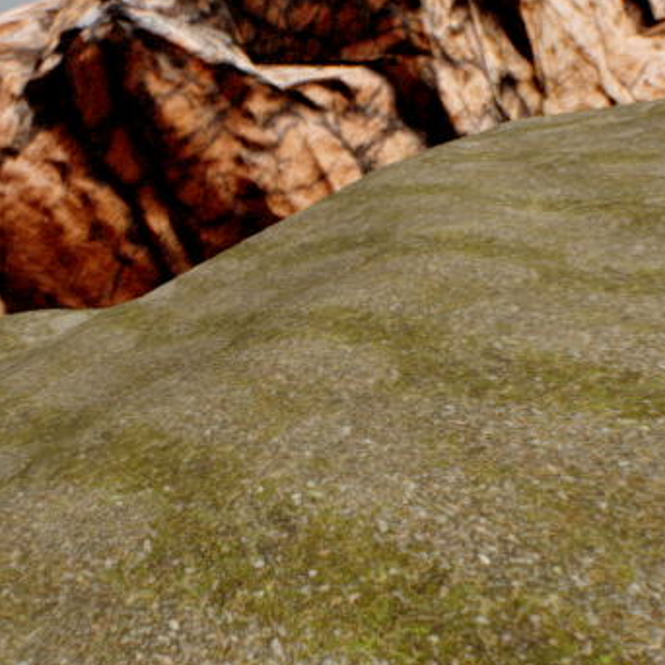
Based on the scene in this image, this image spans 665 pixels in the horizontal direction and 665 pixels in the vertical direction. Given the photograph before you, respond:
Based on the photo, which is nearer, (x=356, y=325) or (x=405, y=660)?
(x=405, y=660)

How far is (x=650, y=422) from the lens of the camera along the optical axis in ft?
16.4

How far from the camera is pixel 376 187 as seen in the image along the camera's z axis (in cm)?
1544

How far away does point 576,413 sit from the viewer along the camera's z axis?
5310 mm

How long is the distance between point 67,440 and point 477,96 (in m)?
17.6

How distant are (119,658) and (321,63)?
20.1 metres

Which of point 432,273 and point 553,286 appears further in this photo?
point 432,273

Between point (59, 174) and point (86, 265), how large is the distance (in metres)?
3.11

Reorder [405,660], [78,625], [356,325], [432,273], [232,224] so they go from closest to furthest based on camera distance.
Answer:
[405,660]
[78,625]
[356,325]
[432,273]
[232,224]

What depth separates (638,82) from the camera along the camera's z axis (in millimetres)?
25077

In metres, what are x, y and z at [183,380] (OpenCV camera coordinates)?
(-1.91, 0.62, 7.70)

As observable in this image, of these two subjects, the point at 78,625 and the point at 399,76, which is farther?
the point at 399,76

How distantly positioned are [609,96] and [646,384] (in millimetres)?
21694

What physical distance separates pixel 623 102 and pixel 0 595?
85.0 ft

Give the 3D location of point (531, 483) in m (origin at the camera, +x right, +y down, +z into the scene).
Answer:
(1.39, 1.09, 4.48)

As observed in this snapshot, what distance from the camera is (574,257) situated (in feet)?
30.3

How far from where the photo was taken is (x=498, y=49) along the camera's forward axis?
21847 millimetres

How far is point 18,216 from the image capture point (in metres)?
20.5

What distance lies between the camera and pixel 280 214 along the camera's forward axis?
19324mm

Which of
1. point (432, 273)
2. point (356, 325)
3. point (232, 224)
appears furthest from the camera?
point (232, 224)

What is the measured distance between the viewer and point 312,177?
63.4 feet

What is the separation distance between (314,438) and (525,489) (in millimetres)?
1877

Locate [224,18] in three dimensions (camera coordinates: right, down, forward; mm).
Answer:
(-3774, -10528, 21717)
